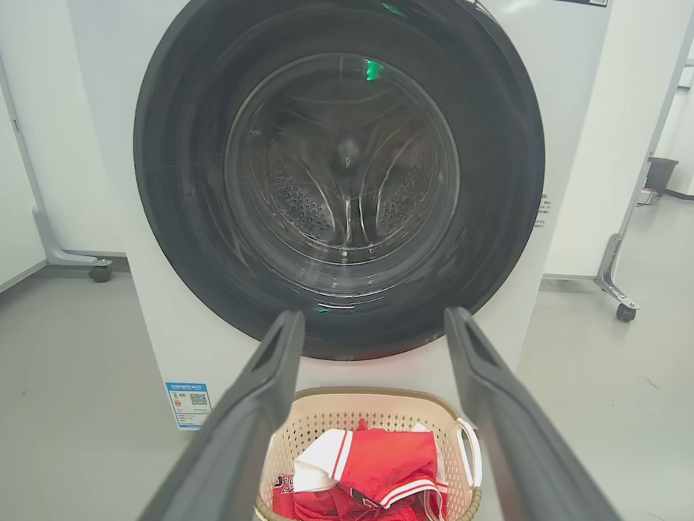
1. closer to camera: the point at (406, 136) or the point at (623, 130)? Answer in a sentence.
The point at (406, 136) is nearer.
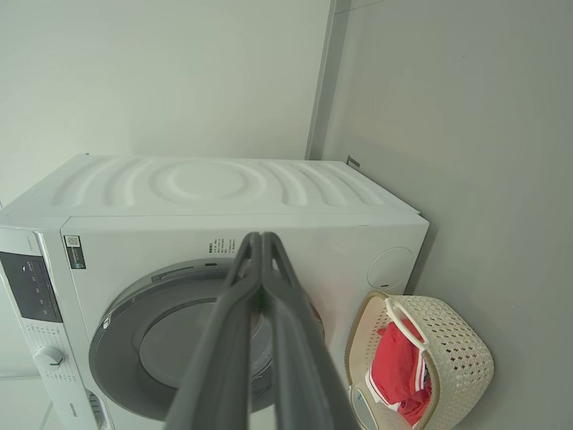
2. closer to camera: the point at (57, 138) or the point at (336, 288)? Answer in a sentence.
The point at (336, 288) is nearer.
